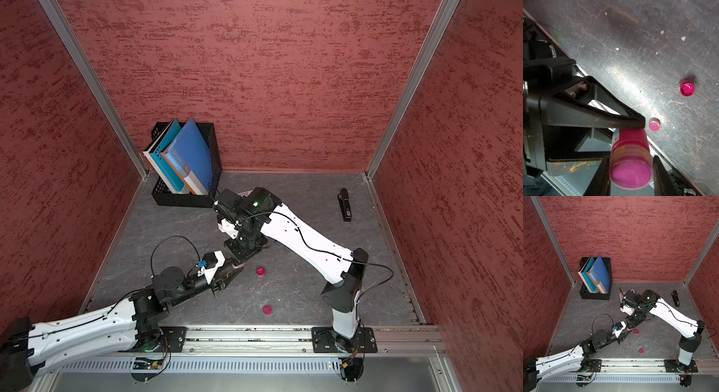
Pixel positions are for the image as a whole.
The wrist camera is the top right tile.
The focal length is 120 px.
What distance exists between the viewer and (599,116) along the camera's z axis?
9.5 centimetres

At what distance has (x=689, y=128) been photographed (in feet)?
1.015

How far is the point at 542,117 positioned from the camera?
0.090 metres

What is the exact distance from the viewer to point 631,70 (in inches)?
12.34

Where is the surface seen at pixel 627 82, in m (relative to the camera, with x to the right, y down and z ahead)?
(0.019, -0.039, 0.328)

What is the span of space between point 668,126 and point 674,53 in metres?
0.186

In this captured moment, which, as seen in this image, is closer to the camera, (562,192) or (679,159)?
(679,159)

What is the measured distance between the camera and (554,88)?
9.6 cm

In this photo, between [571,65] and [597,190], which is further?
[571,65]

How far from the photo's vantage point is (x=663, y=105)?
313 millimetres

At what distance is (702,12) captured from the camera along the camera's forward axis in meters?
0.224

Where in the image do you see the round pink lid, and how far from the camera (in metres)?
[630,173], 0.085 metres

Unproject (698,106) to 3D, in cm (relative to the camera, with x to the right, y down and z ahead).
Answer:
(19.7, 2.0, 28.4)

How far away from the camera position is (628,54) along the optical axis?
30.3cm

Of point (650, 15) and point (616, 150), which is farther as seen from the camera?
point (650, 15)

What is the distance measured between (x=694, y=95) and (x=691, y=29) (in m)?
0.141

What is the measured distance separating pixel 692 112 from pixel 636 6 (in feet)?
0.903

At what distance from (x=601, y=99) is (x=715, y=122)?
0.309m
